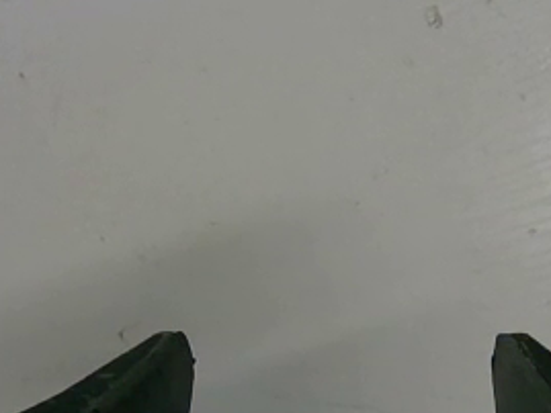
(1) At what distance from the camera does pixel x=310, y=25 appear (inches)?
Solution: 10.0
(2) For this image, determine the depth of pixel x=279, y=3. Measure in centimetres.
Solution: 25.6
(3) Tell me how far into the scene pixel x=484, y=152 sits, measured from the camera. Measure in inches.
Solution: 9.4
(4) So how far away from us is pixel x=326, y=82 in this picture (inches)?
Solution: 9.9
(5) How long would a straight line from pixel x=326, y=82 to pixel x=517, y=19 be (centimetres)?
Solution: 6.1
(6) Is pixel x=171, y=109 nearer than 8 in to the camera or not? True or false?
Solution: False.
